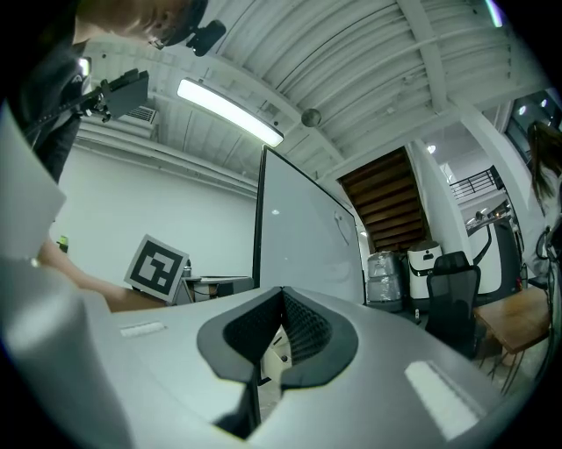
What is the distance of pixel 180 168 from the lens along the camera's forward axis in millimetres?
1774

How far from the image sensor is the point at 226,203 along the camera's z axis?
7.082 ft

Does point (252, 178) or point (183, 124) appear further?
point (252, 178)

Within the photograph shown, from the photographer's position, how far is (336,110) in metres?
1.231

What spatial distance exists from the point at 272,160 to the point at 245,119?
0.927 meters

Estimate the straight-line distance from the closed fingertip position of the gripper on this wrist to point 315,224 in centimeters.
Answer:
61.7

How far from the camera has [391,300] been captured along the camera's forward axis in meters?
1.607

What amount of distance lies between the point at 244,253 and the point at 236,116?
1.857 meters

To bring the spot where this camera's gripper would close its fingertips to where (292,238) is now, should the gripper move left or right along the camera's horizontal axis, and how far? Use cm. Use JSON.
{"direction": "right", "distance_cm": 4.9}

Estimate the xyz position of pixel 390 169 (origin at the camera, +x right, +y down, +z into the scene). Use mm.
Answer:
(1804, -901, 1773)

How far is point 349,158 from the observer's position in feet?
5.533

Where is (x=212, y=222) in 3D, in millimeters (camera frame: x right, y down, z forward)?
(-1089, -17, 1912)

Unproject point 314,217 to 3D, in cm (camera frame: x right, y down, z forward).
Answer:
(17.5, -3.0, 70.7)

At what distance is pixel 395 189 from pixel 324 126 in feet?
5.326

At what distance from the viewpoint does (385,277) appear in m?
1.794

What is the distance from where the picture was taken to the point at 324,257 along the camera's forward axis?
0.675 meters

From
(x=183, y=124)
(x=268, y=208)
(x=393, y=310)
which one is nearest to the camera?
(x=268, y=208)

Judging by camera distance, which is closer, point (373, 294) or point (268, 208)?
point (268, 208)

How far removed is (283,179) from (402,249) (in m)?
3.221

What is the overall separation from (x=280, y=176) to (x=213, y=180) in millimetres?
1992

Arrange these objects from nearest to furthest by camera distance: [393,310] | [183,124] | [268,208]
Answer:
1. [268,208]
2. [183,124]
3. [393,310]

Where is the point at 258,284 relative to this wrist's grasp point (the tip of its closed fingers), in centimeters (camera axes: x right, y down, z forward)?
(-6.3, 12.6, 25.7)

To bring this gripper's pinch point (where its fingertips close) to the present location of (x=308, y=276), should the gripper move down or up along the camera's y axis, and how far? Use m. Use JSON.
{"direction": "down", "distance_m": 0.175}

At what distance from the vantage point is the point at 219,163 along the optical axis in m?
2.006

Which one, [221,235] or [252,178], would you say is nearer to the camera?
[221,235]

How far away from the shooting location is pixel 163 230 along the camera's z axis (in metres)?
1.427

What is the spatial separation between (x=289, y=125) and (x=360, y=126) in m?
0.945
